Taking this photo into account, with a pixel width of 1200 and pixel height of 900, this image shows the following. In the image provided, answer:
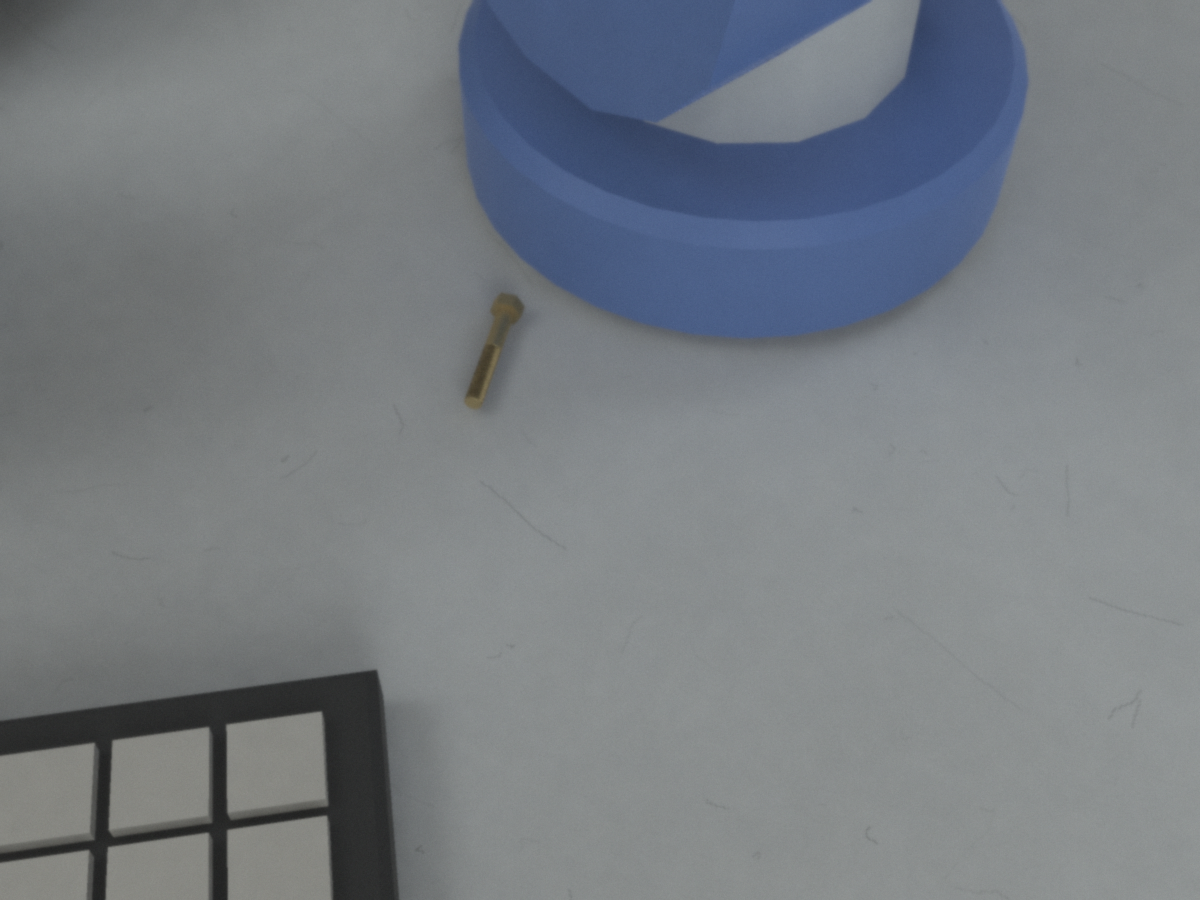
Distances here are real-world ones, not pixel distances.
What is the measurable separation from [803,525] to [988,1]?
0.447ft

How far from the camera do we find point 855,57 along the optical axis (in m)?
0.304

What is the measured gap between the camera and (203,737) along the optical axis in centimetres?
25.2

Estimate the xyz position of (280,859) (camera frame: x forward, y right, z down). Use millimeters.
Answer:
(239, -51, 66)

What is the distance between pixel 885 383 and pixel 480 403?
0.285ft

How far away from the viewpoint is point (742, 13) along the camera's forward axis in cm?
25.1

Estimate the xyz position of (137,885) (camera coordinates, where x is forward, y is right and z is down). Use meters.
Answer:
(0.236, -0.073, 0.069)

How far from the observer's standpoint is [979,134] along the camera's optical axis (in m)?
0.317

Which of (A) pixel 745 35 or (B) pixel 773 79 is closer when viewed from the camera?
(A) pixel 745 35

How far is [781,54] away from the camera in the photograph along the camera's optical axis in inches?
11.69

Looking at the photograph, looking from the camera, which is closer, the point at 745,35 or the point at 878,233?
the point at 745,35

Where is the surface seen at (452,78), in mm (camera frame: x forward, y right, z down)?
(381, -38, -95)

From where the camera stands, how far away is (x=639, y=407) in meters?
0.317

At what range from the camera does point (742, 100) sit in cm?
30.6

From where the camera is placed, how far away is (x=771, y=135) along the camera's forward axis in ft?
1.029

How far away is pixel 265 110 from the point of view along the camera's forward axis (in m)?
0.374

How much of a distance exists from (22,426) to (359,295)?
7.7cm

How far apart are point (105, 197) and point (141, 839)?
17.1 cm

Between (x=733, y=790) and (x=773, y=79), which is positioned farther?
(x=773, y=79)

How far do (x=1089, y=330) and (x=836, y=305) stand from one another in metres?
0.059

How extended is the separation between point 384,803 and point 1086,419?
16.7 cm
